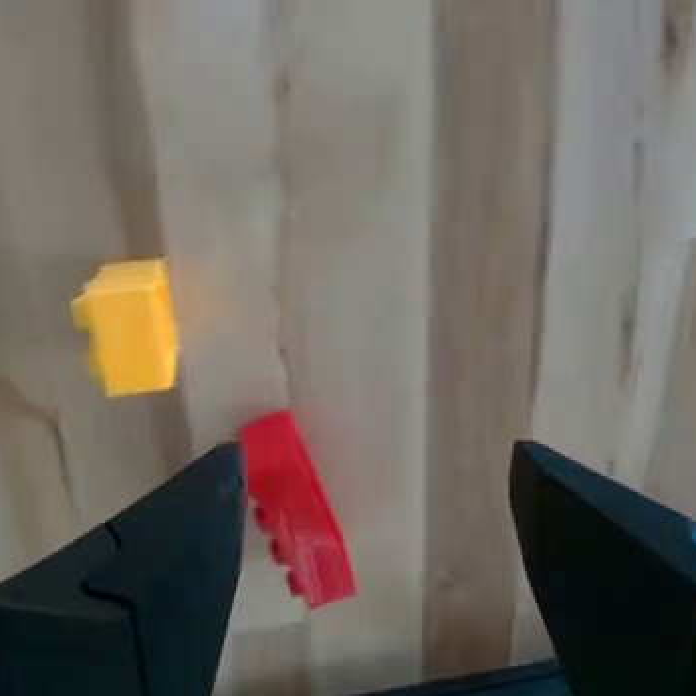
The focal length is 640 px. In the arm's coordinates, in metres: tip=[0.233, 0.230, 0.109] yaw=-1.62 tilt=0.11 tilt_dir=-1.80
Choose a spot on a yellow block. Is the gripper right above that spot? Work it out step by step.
Yellow block: pixel (123, 310)
Going straight down, the gripper lands at: (314, 282)
Error right in the picture ≈ -0.058 m
Error up in the picture ≈ 0.003 m
Picture right, in the arm's axes = (cos(yaw), sin(yaw)) = (cos(-1.62), sin(-1.62)) = (-0.049, -0.999)
Picture up, in the arm's axes = (-sin(yaw), cos(yaw)) = (0.999, -0.049)
Move = error right · picture right + error up · picture up = -0.058 · (-0.049, -0.999) + 0.003 · (0.999, -0.049) = (0.006, 0.058) m
New position = tip + move = (0.233, 0.230) + (0.006, 0.058) = (0.239, 0.288) m
Length of the move = √(0.006² + 0.058²) = 0.058 m
Lined up (within 0.02 m)? 0.058 ≥ 0.02, so no
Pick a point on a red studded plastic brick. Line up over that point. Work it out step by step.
Red studded plastic brick: pixel (296, 518)
Going straight down, the gripper lands at: (314, 282)
Error right in the picture ≈ -0.009 m
Error up in the picture ≈ -0.074 m
Picture right, in the arm's axes = (cos(yaw), sin(yaw)) = (cos(-1.62), sin(-1.62)) = (-0.049, -0.999)
Picture up, in the arm's axes = (-sin(yaw), cos(yaw)) = (0.999, -0.049)
Move = error right · picture right + error up · picture up = -0.009 · (-0.049, -0.999) + (-0.074) · (0.999, -0.049) = (-0.073, 0.013) m
New position = tip + move = (0.233, 0.230) + (-0.073, 0.013) = (0.160, 0.243) m
Length of the move = √((-0.073)² + 0.013²) = 0.074 m
Lined up before moving (within 0.02 m)? 0.074 ≥ 0.02, so no
